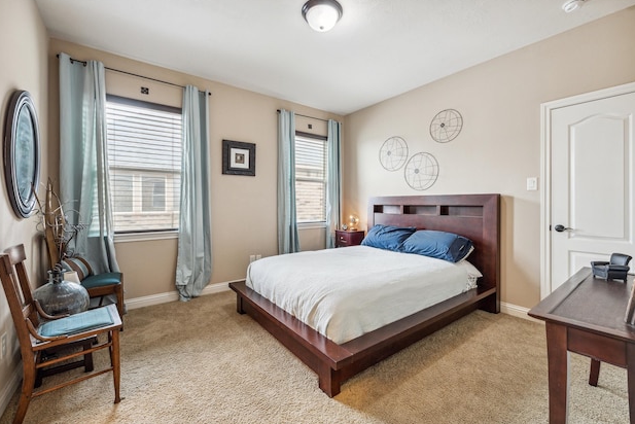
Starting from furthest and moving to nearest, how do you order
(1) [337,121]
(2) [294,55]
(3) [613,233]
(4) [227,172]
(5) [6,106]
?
(1) [337,121]
(4) [227,172]
(2) [294,55]
(3) [613,233]
(5) [6,106]

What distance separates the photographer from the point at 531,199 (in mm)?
2774

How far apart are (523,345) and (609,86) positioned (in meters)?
2.27

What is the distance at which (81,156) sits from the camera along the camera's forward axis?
108 inches

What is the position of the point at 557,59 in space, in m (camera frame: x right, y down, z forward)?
(2.24, -1.43, 2.61)

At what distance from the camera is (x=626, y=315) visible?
0.99m

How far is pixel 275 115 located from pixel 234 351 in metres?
3.17

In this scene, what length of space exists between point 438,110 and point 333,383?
3290mm

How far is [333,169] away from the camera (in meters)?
4.75

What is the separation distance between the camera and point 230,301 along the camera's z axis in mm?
3320

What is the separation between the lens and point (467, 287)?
2801mm

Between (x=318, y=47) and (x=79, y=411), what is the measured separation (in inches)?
131

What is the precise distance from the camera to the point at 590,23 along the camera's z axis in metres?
2.42

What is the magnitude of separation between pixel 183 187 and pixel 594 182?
4075 mm

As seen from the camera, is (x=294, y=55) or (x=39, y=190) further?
(x=294, y=55)

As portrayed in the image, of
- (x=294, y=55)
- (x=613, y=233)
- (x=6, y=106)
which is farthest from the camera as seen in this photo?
(x=294, y=55)

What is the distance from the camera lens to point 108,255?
2.84 meters

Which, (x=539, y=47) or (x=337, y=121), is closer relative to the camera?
(x=539, y=47)

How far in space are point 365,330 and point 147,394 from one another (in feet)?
4.64

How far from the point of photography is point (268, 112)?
405 cm

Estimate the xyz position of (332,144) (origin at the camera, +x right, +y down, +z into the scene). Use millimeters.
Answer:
(261, -1143, 4736)

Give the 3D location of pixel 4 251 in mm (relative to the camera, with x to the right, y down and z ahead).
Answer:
(-1716, 217, 1535)

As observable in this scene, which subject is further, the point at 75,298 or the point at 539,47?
the point at 539,47
